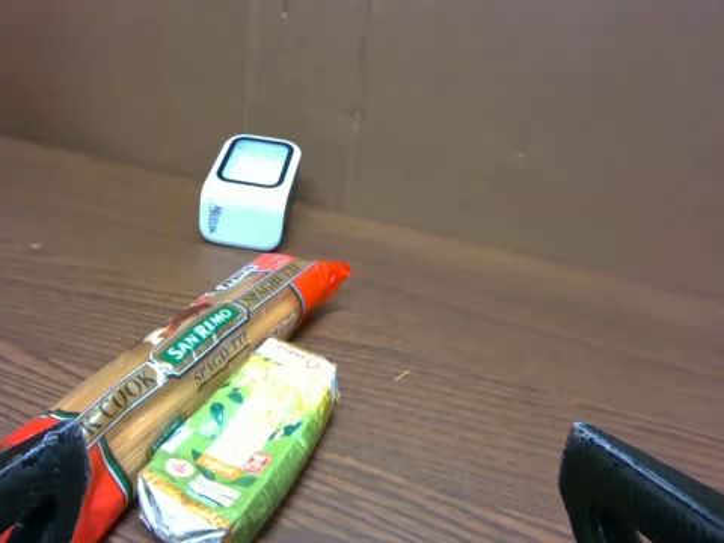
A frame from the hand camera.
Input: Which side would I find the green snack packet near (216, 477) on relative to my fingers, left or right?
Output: left
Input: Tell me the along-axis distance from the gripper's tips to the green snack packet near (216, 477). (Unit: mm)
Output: 106
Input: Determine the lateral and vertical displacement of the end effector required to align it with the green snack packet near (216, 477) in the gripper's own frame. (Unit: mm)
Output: 53 to the left, 124 down
